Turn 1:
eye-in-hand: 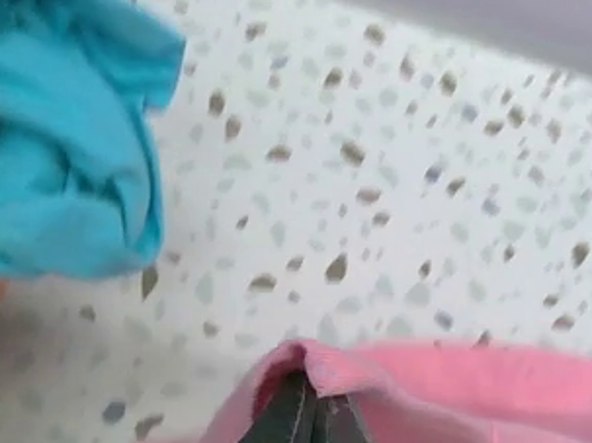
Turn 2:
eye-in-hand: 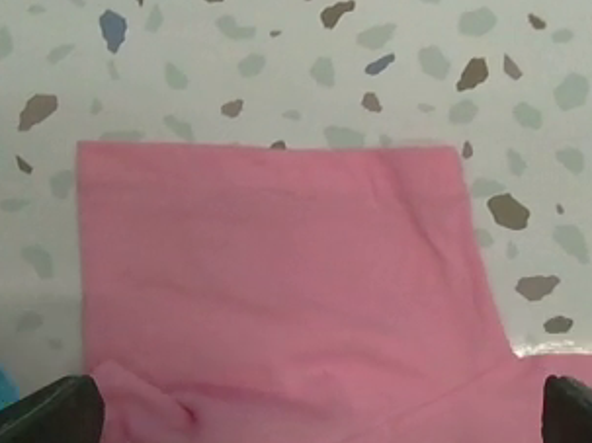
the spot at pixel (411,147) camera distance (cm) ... 37
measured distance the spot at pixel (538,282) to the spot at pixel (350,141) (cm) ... 11
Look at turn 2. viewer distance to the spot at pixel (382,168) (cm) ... 36
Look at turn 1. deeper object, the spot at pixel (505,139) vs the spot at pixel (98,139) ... spot at pixel (505,139)
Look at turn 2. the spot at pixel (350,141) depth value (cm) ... 37
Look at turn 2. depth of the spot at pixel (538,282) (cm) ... 35
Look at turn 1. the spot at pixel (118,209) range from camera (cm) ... 35
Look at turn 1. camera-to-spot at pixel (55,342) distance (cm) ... 48
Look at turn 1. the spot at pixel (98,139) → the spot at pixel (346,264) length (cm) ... 26
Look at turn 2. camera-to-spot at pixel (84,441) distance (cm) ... 14
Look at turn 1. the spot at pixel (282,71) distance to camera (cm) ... 62
